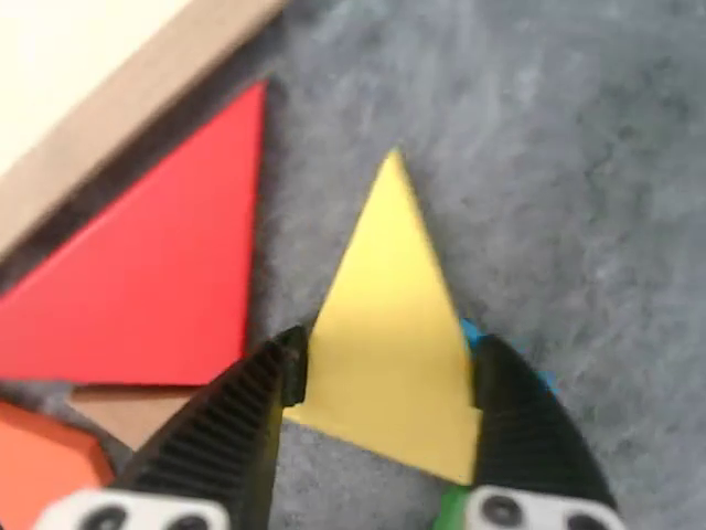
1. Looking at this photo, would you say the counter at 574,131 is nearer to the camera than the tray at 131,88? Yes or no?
No
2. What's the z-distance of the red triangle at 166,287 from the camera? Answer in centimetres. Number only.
11
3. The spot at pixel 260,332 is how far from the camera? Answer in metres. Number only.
0.12
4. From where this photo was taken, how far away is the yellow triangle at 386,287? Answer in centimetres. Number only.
11
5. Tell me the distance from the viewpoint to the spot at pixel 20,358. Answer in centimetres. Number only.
11
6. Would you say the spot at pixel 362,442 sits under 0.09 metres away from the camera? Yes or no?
No
